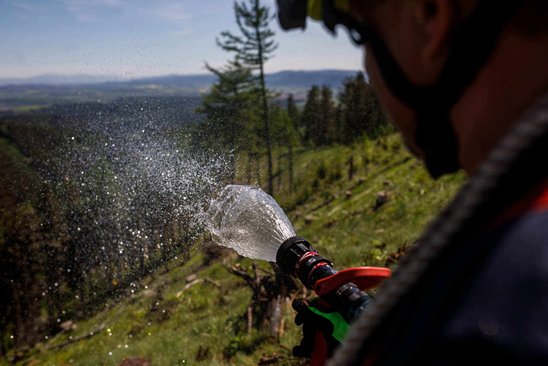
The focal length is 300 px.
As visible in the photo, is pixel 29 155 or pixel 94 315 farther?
pixel 29 155

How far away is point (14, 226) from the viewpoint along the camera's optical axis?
69.4ft

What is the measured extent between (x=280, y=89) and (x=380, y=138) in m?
9.00

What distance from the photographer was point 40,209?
71.4 ft

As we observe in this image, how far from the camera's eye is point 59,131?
2939 centimetres

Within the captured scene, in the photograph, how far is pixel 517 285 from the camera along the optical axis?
1.28 feet

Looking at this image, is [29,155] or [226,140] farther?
[29,155]

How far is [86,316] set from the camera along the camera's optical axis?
18.8 m

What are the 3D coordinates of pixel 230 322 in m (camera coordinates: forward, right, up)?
(6.28, -0.89, -2.87)

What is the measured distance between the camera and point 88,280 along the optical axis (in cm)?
2136

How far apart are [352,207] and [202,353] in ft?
30.0

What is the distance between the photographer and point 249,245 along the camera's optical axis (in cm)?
355

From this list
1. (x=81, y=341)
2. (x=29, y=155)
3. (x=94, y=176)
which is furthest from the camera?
(x=29, y=155)

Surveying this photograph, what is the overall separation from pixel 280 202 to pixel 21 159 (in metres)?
29.0

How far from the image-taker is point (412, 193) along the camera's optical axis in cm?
1088

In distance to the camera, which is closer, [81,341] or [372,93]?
[81,341]

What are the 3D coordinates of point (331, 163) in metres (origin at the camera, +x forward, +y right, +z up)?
(24.89, 4.73, 1.62)

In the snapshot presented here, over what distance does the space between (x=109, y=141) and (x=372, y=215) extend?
1882 centimetres

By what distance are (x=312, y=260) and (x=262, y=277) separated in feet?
16.7

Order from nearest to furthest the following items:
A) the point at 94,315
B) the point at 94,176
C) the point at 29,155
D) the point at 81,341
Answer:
the point at 81,341, the point at 94,315, the point at 94,176, the point at 29,155

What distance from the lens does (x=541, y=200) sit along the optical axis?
417mm

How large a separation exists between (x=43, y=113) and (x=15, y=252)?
2096cm

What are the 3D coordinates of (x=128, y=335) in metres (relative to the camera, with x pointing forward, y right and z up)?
(10.80, -5.16, -5.39)
